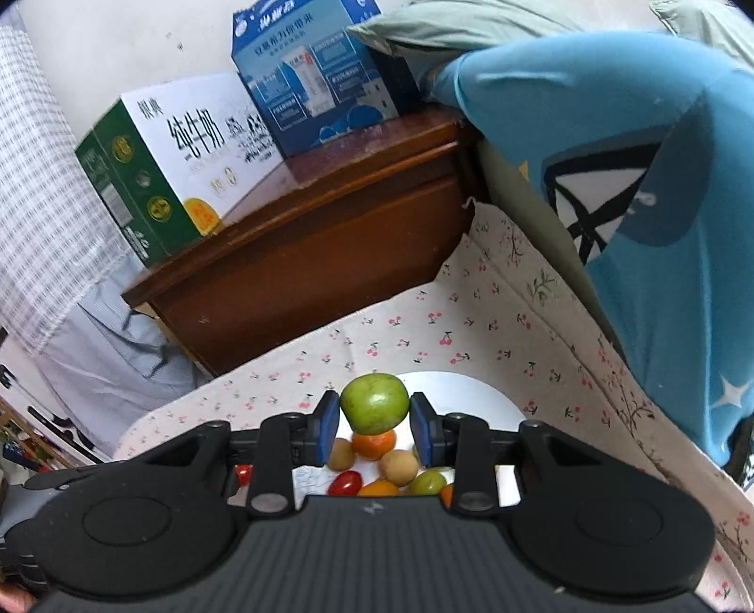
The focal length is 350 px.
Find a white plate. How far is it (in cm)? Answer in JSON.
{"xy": [451, 392], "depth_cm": 27.4}
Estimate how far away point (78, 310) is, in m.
0.503
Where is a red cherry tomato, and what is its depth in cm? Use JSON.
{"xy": [349, 482], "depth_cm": 23.7}
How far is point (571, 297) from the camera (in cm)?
19.9
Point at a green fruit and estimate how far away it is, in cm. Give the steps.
Position in the image: (375, 401)
Edges: (362, 376), (389, 430)
Size in the image = sqrt((389 - 362)^2 + (430 - 376)^2) = 60 px
Real size ≈ 2.5 cm
Depth = focal length * real size / size in the image = 350 * 2.5 / 60 = 14.6 cm
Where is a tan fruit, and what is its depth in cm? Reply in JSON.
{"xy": [399, 467], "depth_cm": 22.6}
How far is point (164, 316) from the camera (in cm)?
44.2
